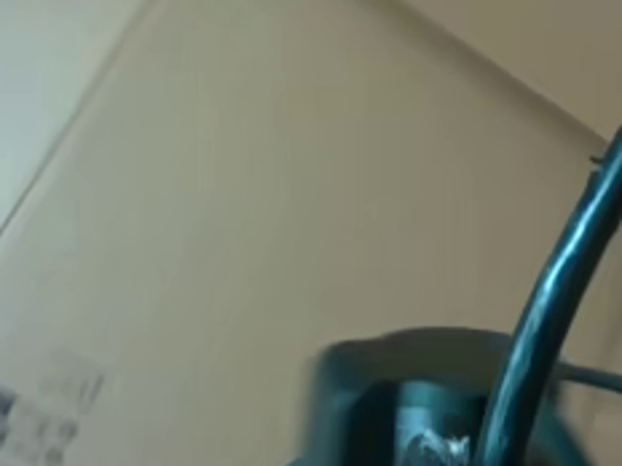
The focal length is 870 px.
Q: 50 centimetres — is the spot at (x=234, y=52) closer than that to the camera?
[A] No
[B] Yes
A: A
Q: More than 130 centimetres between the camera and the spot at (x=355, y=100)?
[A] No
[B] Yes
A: A
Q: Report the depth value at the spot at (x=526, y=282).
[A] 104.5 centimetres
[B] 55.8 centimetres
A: A
